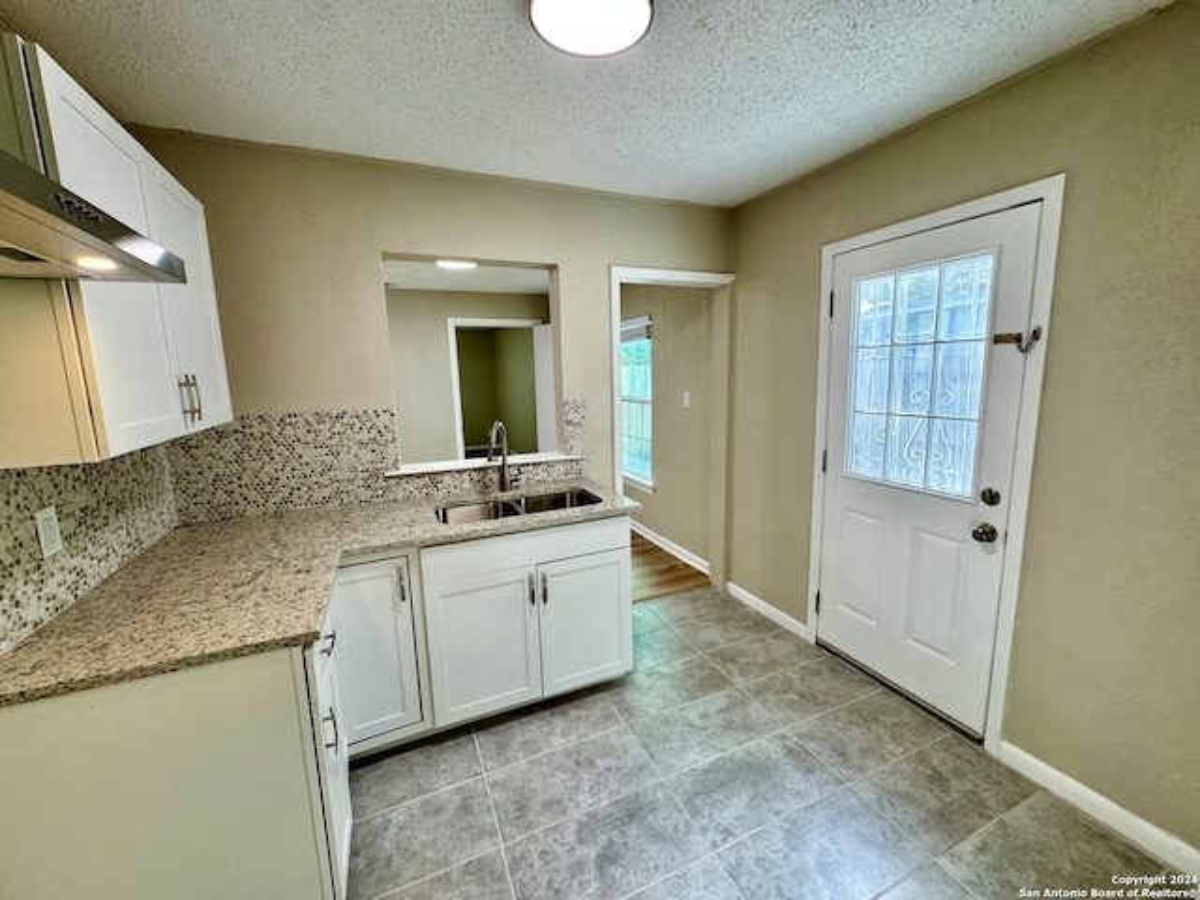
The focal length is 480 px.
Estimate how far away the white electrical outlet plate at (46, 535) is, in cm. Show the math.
Edge pixels: (44, 508), (52, 556)
Actual size: about 12.5 cm
Apparent size = sqrt((52 - 44)^2 + (556 - 508)^2) = 49 px
Distance = focal length * actual size / apparent size = 480 * 12.5 / 49 = 122.4 cm
